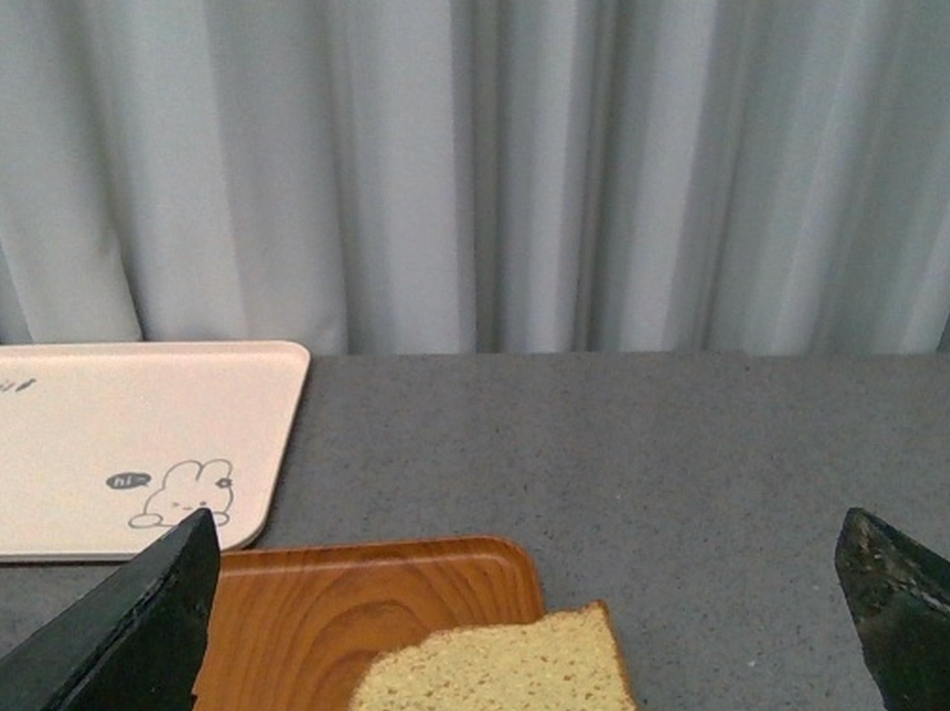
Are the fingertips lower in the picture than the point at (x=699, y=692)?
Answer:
no
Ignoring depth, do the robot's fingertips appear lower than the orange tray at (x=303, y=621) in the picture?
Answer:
no
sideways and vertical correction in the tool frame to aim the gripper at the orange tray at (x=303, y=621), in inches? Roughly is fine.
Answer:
left 4 in, down 11 in
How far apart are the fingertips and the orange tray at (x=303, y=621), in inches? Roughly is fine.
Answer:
roughly 15 in
